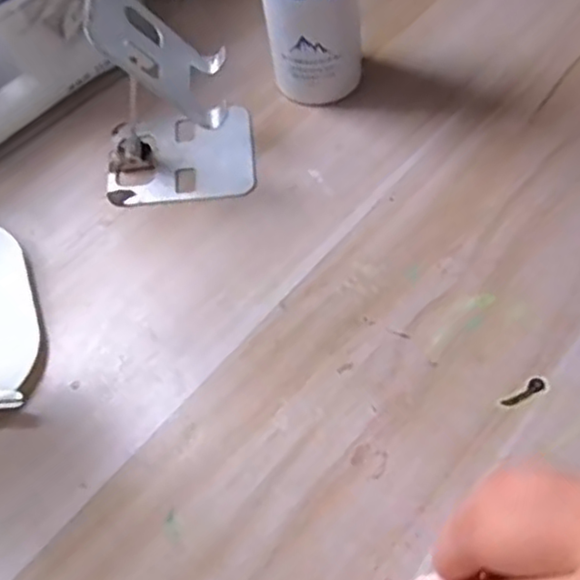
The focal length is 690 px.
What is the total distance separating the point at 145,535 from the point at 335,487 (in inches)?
3.52

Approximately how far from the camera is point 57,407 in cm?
35.8

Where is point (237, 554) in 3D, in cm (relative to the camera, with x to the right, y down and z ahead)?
(-2.3, 11.9, 30.5)

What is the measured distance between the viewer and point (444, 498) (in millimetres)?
306

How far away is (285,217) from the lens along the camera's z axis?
41.2cm

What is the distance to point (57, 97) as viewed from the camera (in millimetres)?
474

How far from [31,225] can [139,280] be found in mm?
81

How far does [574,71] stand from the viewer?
45.5cm

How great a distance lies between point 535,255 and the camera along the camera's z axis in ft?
1.231

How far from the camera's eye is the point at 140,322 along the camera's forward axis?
382 mm

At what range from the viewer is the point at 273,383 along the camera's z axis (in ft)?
1.149

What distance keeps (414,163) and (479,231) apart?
0.065m

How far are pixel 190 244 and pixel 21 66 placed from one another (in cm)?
16.3

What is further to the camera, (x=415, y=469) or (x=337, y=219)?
(x=337, y=219)

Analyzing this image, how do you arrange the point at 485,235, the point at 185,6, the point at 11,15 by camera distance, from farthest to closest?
the point at 185,6 → the point at 11,15 → the point at 485,235

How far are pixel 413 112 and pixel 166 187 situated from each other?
16.7 centimetres

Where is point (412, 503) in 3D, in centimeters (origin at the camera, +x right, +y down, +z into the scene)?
(5.6, 9.8, 30.7)

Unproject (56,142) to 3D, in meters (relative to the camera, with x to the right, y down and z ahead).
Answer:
(-0.151, -0.096, 0.473)

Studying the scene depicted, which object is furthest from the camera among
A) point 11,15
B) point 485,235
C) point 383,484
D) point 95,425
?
point 11,15

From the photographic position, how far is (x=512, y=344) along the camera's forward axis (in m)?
0.346

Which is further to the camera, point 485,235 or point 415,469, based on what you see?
point 485,235

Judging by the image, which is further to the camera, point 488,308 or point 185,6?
point 185,6

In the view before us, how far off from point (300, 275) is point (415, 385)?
9.3cm
